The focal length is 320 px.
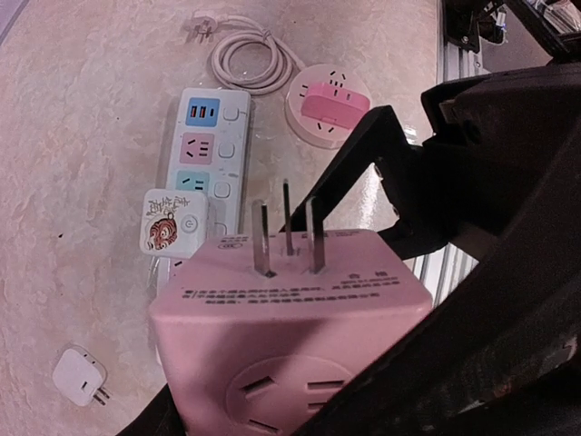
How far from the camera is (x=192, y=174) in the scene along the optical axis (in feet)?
1.027

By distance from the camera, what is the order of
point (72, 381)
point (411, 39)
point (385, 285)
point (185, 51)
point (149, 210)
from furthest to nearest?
point (411, 39), point (185, 51), point (72, 381), point (149, 210), point (385, 285)

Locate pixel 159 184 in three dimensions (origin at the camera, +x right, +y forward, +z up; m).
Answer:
(-0.148, 0.337, 0.038)

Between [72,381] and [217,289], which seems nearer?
[217,289]

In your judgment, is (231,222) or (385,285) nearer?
(385,285)

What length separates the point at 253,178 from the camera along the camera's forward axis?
1.159ft

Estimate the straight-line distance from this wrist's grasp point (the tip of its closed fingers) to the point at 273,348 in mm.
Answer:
44

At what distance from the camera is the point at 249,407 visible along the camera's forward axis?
0.063 metres

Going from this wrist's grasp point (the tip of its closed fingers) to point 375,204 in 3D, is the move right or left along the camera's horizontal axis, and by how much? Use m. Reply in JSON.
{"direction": "right", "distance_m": 0.097}

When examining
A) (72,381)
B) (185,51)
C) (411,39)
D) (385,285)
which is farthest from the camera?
(411,39)

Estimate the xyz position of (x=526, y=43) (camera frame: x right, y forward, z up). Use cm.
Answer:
(47.6, 45.9, 35.6)

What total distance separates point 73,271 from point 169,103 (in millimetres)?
230

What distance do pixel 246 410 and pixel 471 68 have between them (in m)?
0.545

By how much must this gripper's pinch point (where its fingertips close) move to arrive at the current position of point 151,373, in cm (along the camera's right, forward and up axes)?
(-16.0, 21.7, -12.5)

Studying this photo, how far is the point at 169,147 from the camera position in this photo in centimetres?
34.4

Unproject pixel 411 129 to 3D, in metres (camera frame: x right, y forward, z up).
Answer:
(0.157, 0.390, 0.117)

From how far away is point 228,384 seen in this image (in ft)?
0.203

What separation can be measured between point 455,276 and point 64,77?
1.930ft

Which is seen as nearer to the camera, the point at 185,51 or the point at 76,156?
the point at 76,156

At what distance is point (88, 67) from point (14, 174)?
0.175m

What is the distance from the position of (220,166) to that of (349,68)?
8.61 inches

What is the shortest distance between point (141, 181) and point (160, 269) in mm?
102

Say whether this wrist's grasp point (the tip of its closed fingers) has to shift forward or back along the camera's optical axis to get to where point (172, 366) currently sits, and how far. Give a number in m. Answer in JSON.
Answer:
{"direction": "back", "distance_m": 0.032}

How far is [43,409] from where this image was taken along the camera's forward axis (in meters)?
0.279

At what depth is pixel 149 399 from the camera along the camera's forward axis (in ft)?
1.006

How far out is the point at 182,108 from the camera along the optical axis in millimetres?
321

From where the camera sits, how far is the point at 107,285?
316mm
